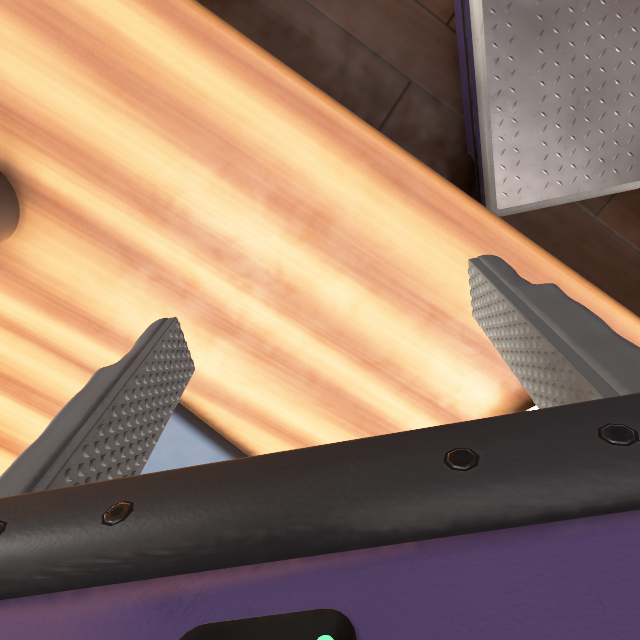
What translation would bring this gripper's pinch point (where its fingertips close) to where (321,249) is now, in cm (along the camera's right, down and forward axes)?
(0.0, -6.5, 27.1)

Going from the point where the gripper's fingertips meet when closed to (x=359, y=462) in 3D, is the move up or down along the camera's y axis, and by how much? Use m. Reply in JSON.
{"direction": "down", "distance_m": 0.022}

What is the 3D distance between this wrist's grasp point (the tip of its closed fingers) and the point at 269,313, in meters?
0.302

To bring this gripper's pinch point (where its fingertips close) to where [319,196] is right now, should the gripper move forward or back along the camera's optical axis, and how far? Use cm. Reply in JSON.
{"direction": "forward", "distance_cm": 25.2}

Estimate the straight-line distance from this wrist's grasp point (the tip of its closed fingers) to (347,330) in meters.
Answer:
0.305

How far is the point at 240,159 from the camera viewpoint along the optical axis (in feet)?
1.399

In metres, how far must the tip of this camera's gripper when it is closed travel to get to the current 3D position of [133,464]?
0.085

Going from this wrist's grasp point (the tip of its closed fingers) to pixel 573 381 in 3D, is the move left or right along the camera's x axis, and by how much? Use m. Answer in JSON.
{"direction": "right", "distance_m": 0.051}

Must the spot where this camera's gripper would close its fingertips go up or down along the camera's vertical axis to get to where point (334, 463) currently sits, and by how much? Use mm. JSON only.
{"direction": "down", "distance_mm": 22}

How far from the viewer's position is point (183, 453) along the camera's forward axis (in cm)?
51.8

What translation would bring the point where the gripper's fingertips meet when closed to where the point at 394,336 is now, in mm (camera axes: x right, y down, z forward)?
(74, 18, 305)

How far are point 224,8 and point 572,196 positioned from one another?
0.851 m

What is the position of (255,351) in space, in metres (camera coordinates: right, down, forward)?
(-0.067, 0.033, 0.500)

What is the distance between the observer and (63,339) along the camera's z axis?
1.636ft

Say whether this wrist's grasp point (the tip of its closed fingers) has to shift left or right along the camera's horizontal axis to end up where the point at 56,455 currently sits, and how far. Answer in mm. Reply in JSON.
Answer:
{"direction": "left", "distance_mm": 62}

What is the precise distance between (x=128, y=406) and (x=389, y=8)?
1167 mm

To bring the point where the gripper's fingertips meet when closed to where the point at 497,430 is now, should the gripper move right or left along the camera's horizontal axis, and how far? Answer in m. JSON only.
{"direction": "right", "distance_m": 0.024}

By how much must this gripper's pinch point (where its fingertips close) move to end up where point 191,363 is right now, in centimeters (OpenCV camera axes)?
(-5.2, 1.8, 0.5)

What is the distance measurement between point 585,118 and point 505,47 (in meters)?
0.214

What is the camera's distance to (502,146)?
0.976m
